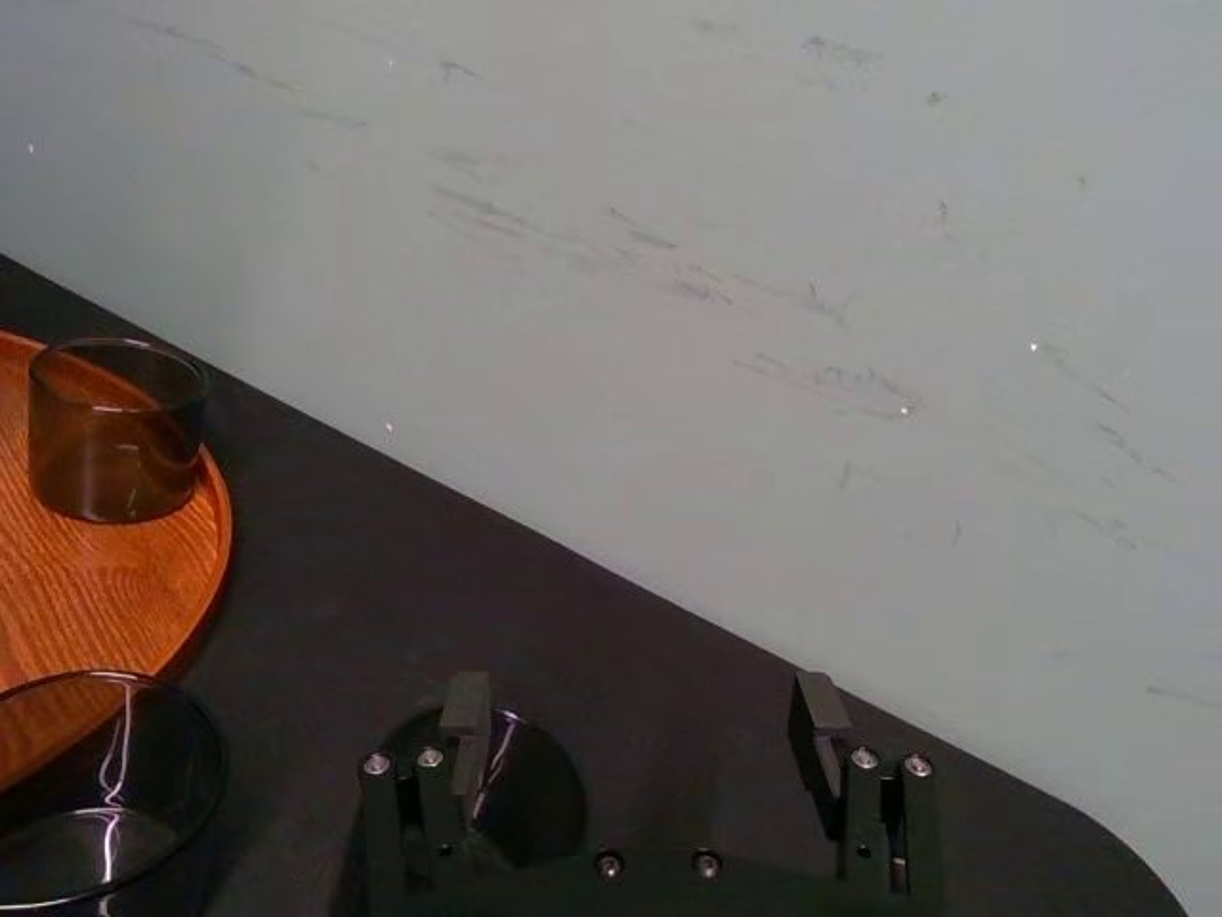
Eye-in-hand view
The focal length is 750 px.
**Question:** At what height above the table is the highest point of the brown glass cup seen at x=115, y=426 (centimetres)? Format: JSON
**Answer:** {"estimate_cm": 6.1}

